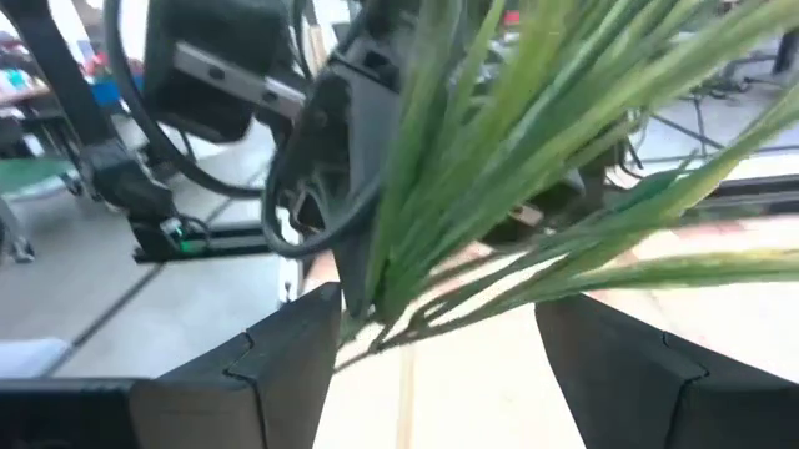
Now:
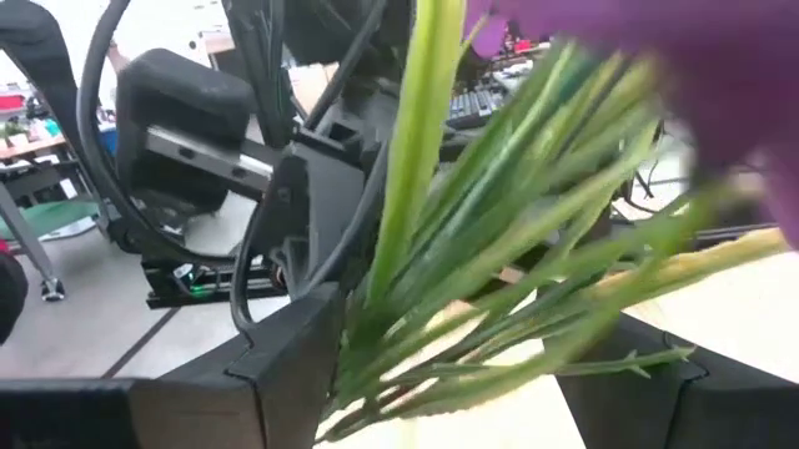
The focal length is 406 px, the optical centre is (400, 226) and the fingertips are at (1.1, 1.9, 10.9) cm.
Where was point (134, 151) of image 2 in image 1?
[160, 72]
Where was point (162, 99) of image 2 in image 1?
[195, 13]
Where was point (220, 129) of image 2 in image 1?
[254, 47]
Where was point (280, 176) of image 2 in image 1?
[317, 99]
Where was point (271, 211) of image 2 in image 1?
[307, 136]
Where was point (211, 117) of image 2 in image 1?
[245, 33]
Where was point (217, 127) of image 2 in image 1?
[251, 45]
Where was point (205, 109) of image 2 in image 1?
[240, 22]
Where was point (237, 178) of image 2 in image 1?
[267, 103]
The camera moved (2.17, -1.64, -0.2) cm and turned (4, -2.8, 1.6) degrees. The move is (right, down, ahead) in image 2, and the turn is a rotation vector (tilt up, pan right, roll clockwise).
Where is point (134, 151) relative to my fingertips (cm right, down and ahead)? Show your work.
Same point in image 1: (160, 72)
Lens distortion: small
Corrected for the turn = (160, 72) rotated by (-4, 2.8, -1.6) degrees = (187, 113)
Disparity in x = 187 − 134 = 53 px
Pixels from centre = 187 − 400 = -213 px
Depth = (focal length × move right − pixels from centre × move ahead) / disparity = (406 × 2.17 − (-213) × (-0.2)) / 53 = (881.02 − 42.6) / 53 = 838.42 / 53 = 15.8 cm
Right of the camera = (x − centre x) × depth / focal length = (134 − 400) × 15.8 / 406 = -10.4 cm
Down from the camera = (y − centre y) × depth / focal length = (151 − 226) × 15.8 / 406 = -2.9 cm
Offset = (right, down, depth) − fingertips = (-10.4, -2.9, 15.8) − (1.1, 1.9, 10.9) = (-11.5, -4.8, 4.9) cm
Is that point where the fingertips would close? no
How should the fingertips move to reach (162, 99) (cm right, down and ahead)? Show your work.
Same point in image 1: (195, 13)
Lens distortion: small
Corrected for the turn = (195, 13) rotated by (-4, 2.8, -1.6) degrees = (220, 57)
Disparity in x = 220 − 162 = 58 px
Pixels from centre = 220 − 400 = -180 px
Depth = (focal length × move right − pixels from centre × move ahead) / disparity = (406 × 2.17 − (-180) × (-0.2)) / 58 = (881.02 − 36) / 58 = 845.02 / 58 = 14.6 cm
Right of the camera = (x − centre x) × depth / focal length = (162 − 400) × 14.6 / 406 = -8.6 cm
Down from the camera = (y − centre y) × depth / focal length = (99 − 226) × 14.6 / 406 = -4.6 cm
Offset = (right, down, depth) − fingertips = (-8.6, -4.6, 14.6) − (1.1, 1.9, 10.9) = (-9.7, -6.5, 3.7) cm
Is that point where the fingertips would close? no
